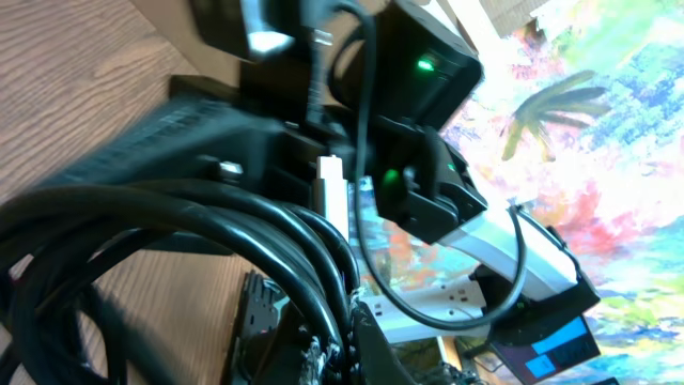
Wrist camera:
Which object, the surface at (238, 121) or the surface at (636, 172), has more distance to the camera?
surface at (636, 172)
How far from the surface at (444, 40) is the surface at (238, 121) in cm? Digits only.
12.1
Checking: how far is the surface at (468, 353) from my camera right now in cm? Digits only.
149.4
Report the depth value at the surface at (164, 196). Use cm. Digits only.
7.6
